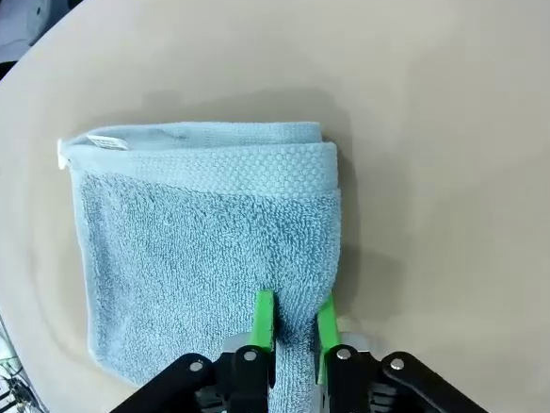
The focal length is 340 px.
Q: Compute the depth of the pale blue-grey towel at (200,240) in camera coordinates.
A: The pale blue-grey towel at (200,240) appears at a camera distance of 154 millimetres.
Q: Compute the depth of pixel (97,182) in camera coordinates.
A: Pixel (97,182) appears at a camera distance of 178 millimetres.
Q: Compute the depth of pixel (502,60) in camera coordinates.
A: Pixel (502,60) appears at a camera distance of 100 millimetres.
